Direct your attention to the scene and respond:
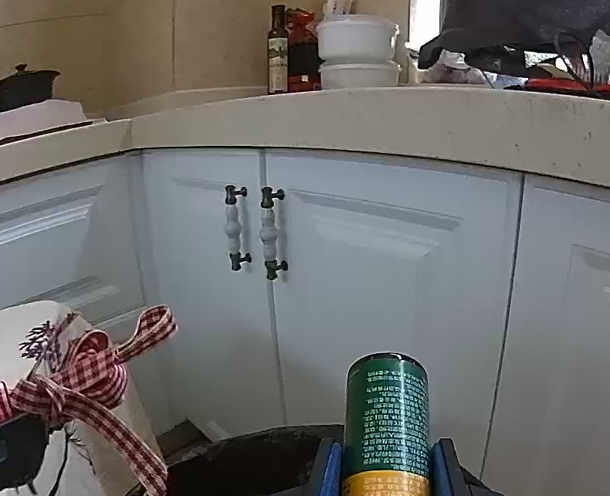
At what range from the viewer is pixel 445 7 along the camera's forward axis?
3.360ft

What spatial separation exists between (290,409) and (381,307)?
10.95 inches

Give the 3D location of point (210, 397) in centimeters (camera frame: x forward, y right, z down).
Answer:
(91.8, -19.7, 29.2)

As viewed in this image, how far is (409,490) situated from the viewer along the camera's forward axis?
0.096 m

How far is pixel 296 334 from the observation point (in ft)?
2.084

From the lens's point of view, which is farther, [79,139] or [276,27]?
[276,27]

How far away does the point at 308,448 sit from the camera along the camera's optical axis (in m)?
0.342

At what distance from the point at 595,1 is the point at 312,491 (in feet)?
3.398

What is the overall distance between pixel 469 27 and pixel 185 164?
694mm

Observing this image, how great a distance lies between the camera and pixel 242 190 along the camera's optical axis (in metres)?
0.634

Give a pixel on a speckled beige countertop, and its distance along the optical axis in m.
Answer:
(541, 132), 0.307 m

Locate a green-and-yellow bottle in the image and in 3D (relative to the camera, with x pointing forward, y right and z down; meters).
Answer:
(388, 449), at (0.104, 0.019, 0.047)

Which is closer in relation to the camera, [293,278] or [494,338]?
[494,338]

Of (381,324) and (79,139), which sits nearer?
(381,324)

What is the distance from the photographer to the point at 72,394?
0.456 feet

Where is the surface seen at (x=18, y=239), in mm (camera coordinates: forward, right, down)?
(755, -522, -39)

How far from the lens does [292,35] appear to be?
102.1 cm

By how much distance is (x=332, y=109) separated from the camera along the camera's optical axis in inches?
18.17

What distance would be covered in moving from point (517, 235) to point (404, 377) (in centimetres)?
29.4
